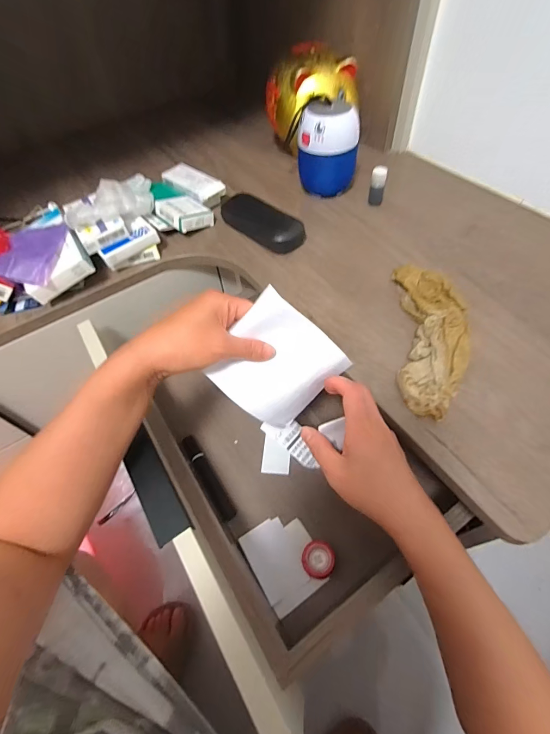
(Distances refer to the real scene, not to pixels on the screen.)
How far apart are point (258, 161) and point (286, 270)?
316 mm

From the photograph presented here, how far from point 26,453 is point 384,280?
0.422m

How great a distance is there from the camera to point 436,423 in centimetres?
32.9

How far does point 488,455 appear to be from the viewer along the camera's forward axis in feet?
1.019

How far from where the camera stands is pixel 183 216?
0.504 m

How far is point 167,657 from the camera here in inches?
23.34

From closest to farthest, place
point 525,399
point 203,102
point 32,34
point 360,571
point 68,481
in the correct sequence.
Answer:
point 68,481
point 525,399
point 360,571
point 32,34
point 203,102

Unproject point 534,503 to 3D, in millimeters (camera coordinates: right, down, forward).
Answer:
(216, 114, 285)

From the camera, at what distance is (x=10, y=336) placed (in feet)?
1.482

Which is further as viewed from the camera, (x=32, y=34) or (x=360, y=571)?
(x=32, y=34)

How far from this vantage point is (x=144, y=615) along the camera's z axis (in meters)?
0.631

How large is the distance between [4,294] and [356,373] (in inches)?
17.96

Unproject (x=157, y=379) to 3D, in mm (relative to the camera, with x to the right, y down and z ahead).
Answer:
(-104, 11, 302)

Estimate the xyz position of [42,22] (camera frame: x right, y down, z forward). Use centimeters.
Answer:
(-46.3, -68.5, 68.1)

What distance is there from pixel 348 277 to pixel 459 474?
0.265 m

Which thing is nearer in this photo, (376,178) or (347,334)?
(347,334)

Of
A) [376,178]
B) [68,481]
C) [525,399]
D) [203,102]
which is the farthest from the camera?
[203,102]

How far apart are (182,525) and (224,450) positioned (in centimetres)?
18.2

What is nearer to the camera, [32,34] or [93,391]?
[93,391]

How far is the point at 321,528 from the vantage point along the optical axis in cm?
43.1

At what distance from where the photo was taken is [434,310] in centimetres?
37.9

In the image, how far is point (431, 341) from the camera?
36.5 cm

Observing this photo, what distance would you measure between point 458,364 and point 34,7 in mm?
1006
